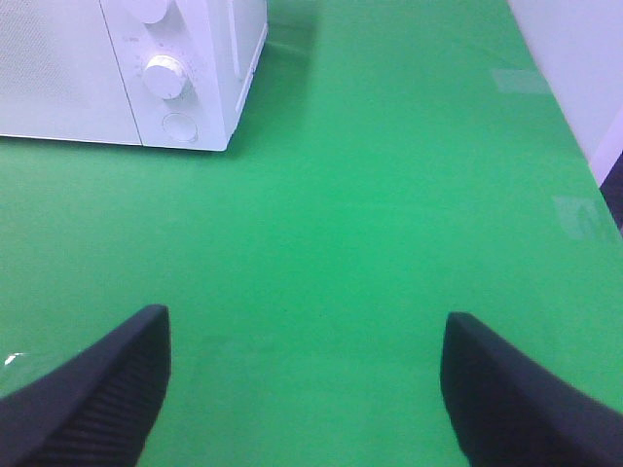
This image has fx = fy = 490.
Input: What's the depth to point (32, 222), in m? Format: JSON
Output: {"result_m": 0.473}
Input: which is deeper point (261, 231) or the pale wall at (584, 68)
Format: JSON
Output: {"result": "pale wall at (584, 68)"}
Input: Tell me the distance from the viewpoint to point (67, 49). Give it in m. Format: JSON
Output: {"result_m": 0.447}
Input: Checking: how far is point (514, 102) from my camera right now, in m? Format: JSON
Output: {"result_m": 0.627}
Input: Compute the depth of point (205, 273) in camera coordinates. Give it in m. Format: JSON
Output: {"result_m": 0.438}
Input: How far does point (258, 198) lie from the point of view of this shot, in m? Format: JSON
Output: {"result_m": 0.501}
